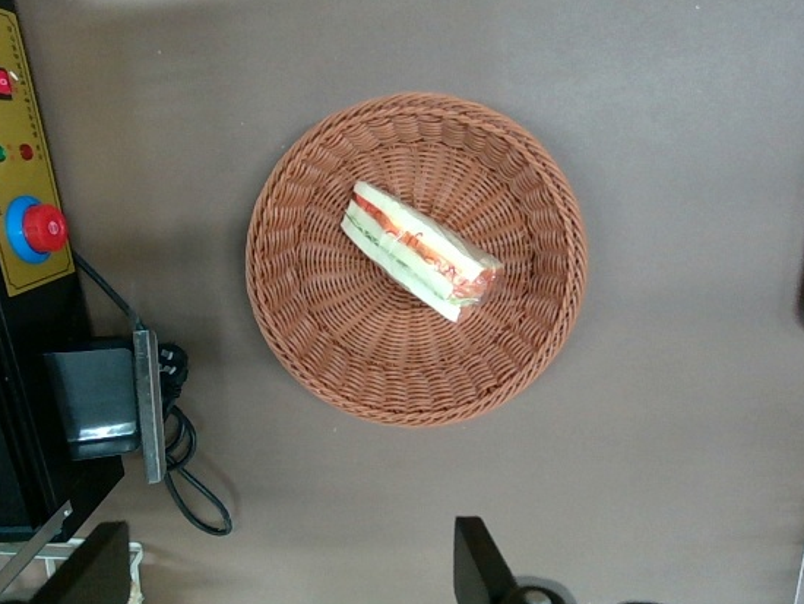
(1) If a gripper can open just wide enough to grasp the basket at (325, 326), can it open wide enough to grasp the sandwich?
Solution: yes
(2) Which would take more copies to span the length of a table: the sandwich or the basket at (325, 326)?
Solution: the sandwich
